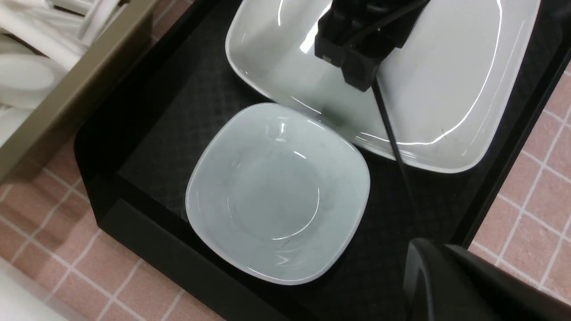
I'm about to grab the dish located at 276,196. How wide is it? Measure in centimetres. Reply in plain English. The width of the dish located at 276,196 is 12.9 cm.
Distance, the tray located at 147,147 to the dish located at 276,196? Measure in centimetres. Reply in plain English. Between the tray located at 147,147 and the dish located at 276,196, the distance is 11.4 cm.
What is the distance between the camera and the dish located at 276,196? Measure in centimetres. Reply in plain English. The picture puts the dish located at 276,196 at a depth of 32.5 cm.
